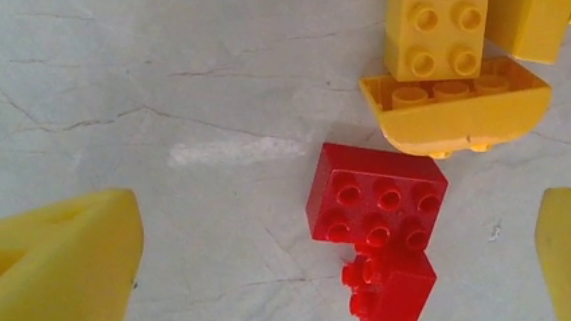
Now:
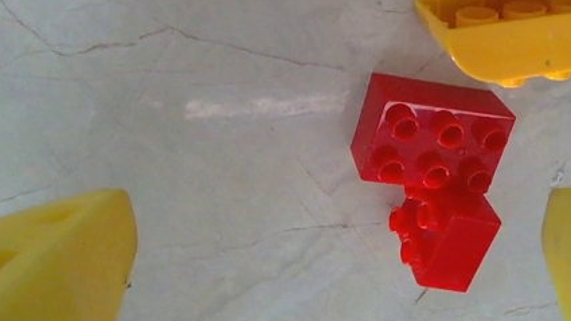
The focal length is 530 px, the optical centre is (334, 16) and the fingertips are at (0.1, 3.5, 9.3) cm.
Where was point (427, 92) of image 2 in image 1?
[371, 160]
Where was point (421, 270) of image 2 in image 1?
out of view
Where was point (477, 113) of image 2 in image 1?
[414, 179]
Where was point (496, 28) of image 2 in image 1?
[422, 110]
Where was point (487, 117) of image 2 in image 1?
[423, 182]
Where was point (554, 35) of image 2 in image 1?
[473, 115]
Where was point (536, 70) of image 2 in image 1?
[460, 144]
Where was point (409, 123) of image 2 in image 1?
[352, 190]
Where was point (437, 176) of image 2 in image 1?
[379, 236]
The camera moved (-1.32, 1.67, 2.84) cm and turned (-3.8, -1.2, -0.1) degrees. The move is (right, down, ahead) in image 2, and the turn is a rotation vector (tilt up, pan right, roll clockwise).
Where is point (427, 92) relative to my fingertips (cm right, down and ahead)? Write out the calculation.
Match in image 1: (371, 160)
Lens distortion: small
With the camera's turn undone = (371, 160) rotated by (3.8, 1.2, 0.1) degrees = (381, 123)
Shift in x = 381 - 427 = -46 px
Pixels from centre = 381 - 334 = 47 px
Depth = (focal length * move right - pixels from centre * move ahead) / shift = (530 * (-1.32) - 47 * 2.84) / (-46) = (-699.6 - 133.48) / (-46) = -833.08 / (-46) = 18.1 cm
Right of the camera = (x - centre x) * depth / focal length = (427 - 334) * 18.1 / 530 = 3.2 cm
Down from the camera = (y - centre y) * depth / focal length = (92 - 16) * 18.1 / 530 = 2.6 cm
From the fingertips = (right, down, depth) - fingertips = (3.2, 2.6, 18.1) - (0.1, 3.5, 9.3) = (3.1, -0.9, 8.8) cm
If I closed now, would that point be between the fingertips? no
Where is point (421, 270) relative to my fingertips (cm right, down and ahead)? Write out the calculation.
Match in image 1: out of view, so can't triangulate
Estimated depth ~ 18.1 cm
Right of the camera = (x - centre x) * depth / focal length = (421 - 334) * 18.1 / 530 = 3.0 cm
Down from the camera = (y - centre y) * depth / focal length = (270 - 16) * 18.1 / 530 = 8.7 cm
From the fingertips = (right, down, depth) - fingertips = (3.0, 8.7, 18.1) - (0.1, 3.5, 9.3) = (2.9, 5.2, 8.8) cm
If I closed now, would that point be between the fingertips? no
